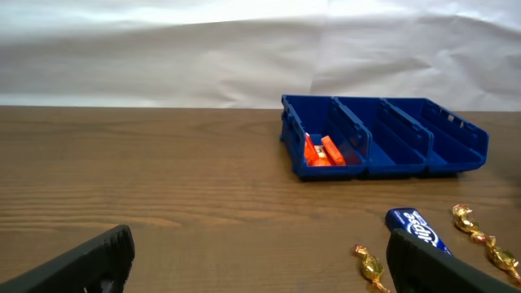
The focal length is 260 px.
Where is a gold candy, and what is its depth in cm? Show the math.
Pixel: (371, 268)
Edge pixels: (362, 273), (382, 265)
Apparent size = sqrt((382 - 362)^2 + (273 - 265)^2) = 22 px
True size: about 2.3 cm
Distance = focal length * true size / apparent size = 260 * 2.3 / 22 = 27.2 cm
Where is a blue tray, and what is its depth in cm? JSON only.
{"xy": [400, 137], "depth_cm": 44.8}
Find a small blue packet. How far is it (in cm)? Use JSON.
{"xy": [404, 218], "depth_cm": 31.6}
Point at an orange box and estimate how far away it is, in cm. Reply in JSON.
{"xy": [334, 153], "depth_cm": 42.0}
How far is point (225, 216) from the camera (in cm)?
33.6
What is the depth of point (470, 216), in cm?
36.1
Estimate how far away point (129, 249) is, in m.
0.098
